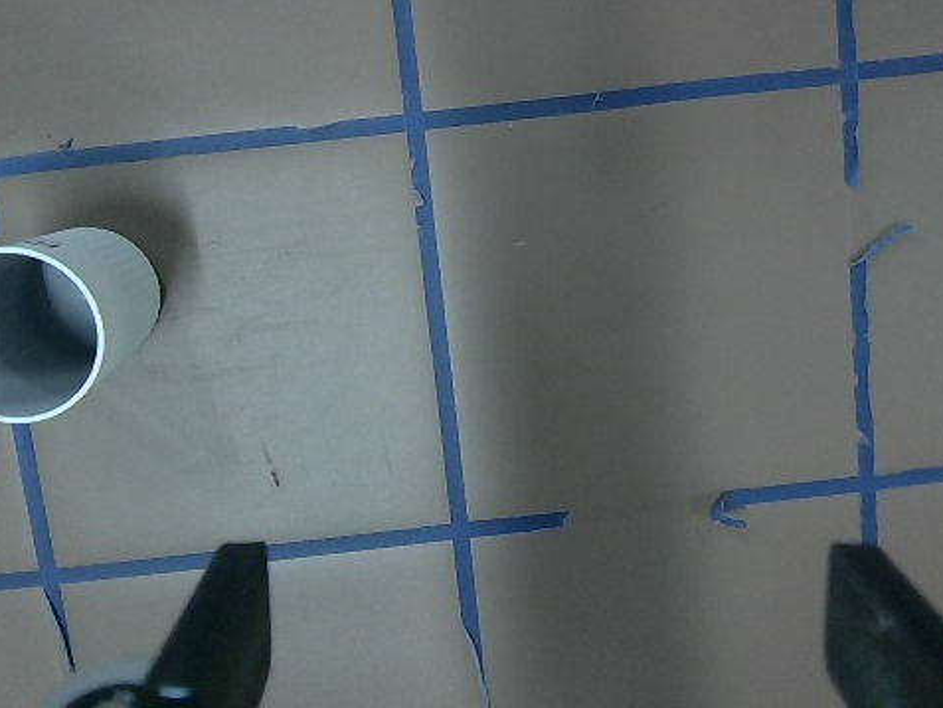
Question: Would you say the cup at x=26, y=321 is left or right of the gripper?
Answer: left

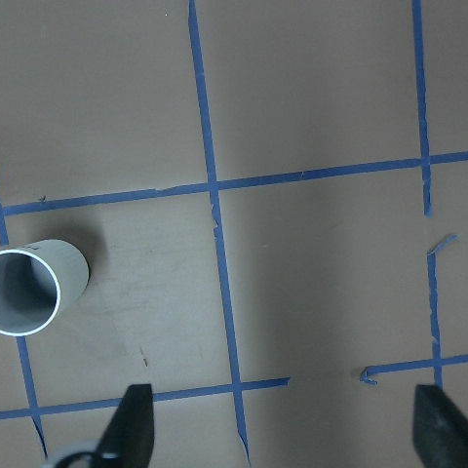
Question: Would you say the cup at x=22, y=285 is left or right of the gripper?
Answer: left

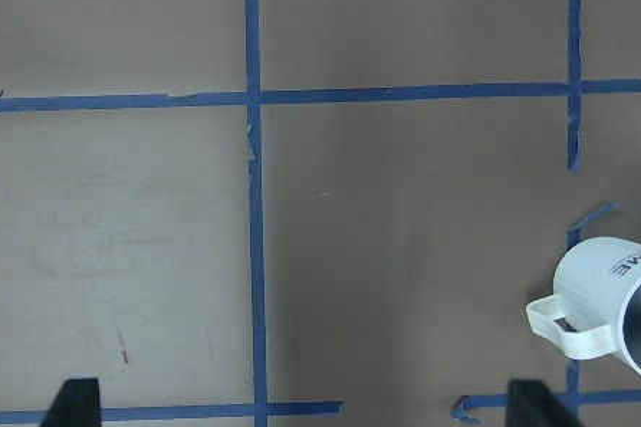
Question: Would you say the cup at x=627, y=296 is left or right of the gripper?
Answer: right

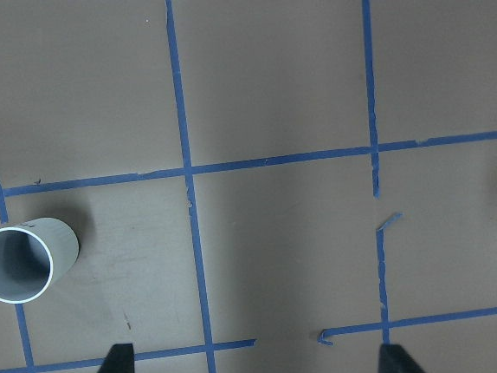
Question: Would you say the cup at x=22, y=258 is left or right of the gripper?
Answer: left

